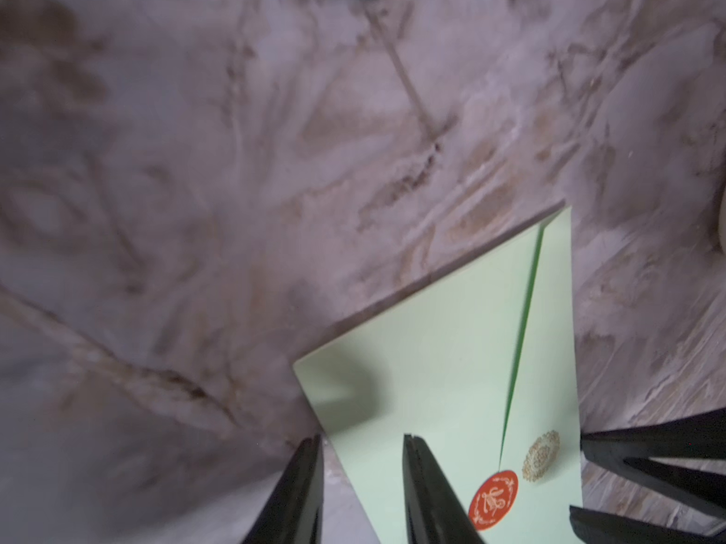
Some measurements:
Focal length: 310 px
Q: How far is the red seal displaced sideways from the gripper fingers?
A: right by 61 millimeters
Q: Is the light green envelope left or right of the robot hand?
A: right
